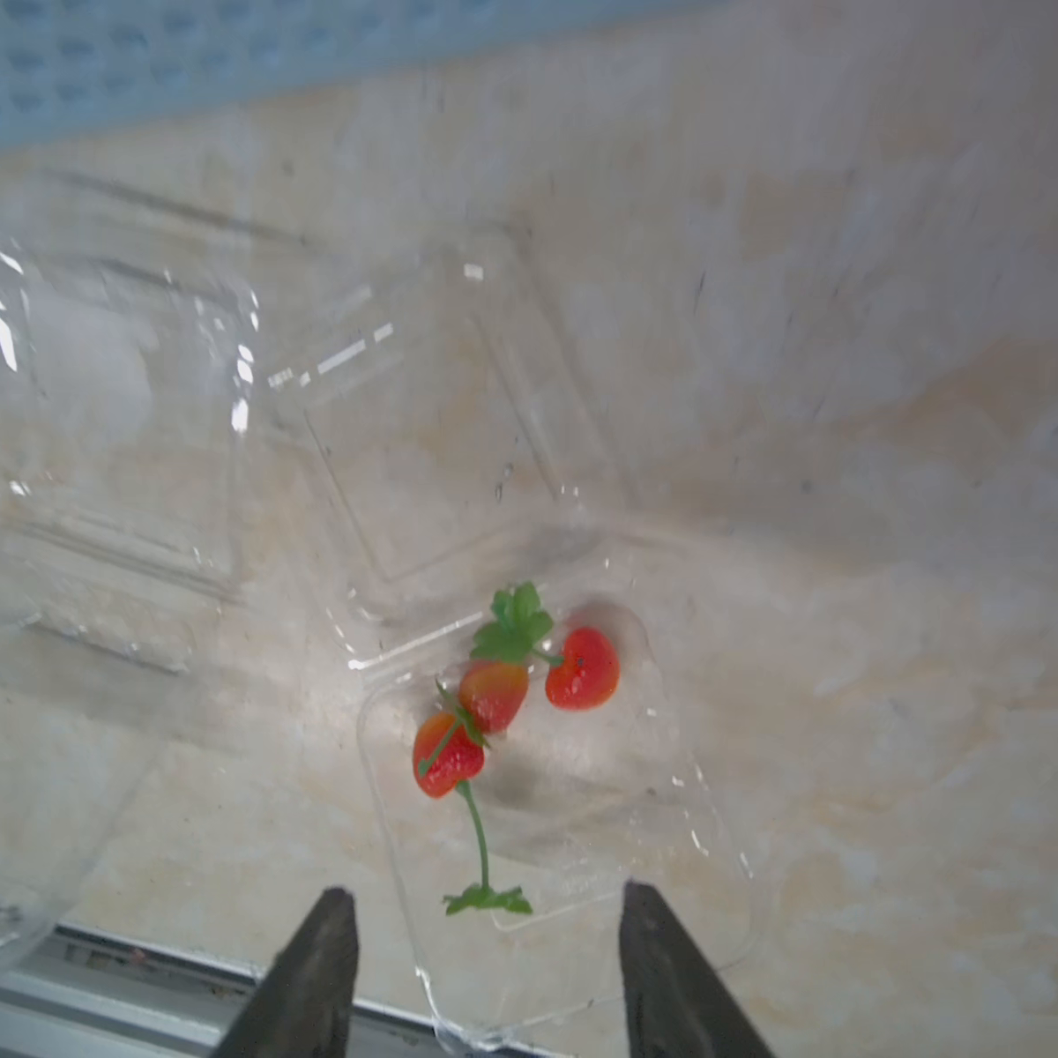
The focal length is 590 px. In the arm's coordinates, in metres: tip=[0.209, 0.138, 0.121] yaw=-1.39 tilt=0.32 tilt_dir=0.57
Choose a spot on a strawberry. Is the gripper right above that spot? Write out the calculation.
Strawberry: at (582, 681)
Spot straight below the gripper: (536, 652)
Offset right in the picture ≈ 0.016 m
Offset up in the picture ≈ -0.004 m
Picture right, in the arm's axes = (cos(yaw), sin(yaw)) = (cos(-1.39), sin(-1.39)) = (0.180, -0.984)
Picture up, in the arm's axes = (-sin(yaw), cos(yaw)) = (0.984, 0.180)
Move = offset right · picture right + offset up · picture up = 0.016 · (0.180, -0.984) + (-0.004) · (0.984, 0.180) = (-0.001, -0.016) m
New position = tip + move = (0.209, 0.138) + (-0.001, -0.016) = (0.208, 0.122) m
Length of the move = √((-0.001)² + (-0.016)²) = 0.016 m
Lined up (within 0.02 m)? 0.016 < 0.02, so yes
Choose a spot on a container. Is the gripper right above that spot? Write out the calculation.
Container: at (458, 490)
Spot straight below the gripper: (536, 652)
Offset right in the picture ≈ -0.026 m
Offset up in the picture ≈ 0.051 m
Picture right, in the arm's axes = (cos(yaw), sin(yaw)) = (cos(-1.39), sin(-1.39)) = (0.180, -0.984)
Picture up, in the arm's axes = (-sin(yaw), cos(yaw)) = (0.984, 0.180)
Move = offset right · picture right + offset up · picture up = -0.026 · (0.180, -0.984) + 0.051 · (0.984, 0.180) = (0.046, 0.035) m
New position = tip + move = (0.209, 0.138) + (0.046, 0.035) = (0.255, 0.173) m
Length of the move = √(0.046² + 0.035²) = 0.058 m
Lined up (within 0.02 m)? 0.058 ≥ 0.02, so no
